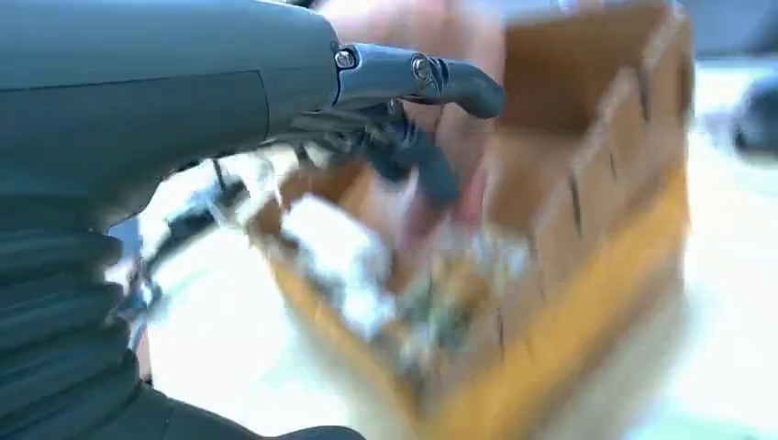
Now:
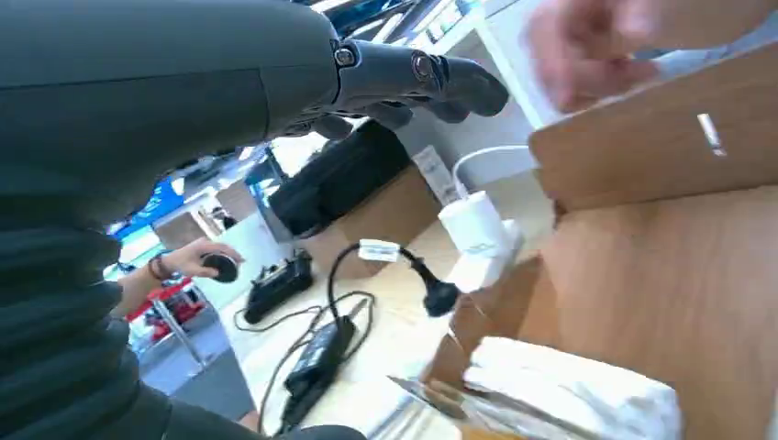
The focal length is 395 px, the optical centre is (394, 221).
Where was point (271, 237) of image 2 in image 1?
hidden
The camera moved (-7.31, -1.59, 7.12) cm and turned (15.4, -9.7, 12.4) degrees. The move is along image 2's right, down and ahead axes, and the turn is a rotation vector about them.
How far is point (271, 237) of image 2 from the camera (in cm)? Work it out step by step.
Match in image 1: hidden, so can't triangulate
Depth by eye ≈ 157.8 cm
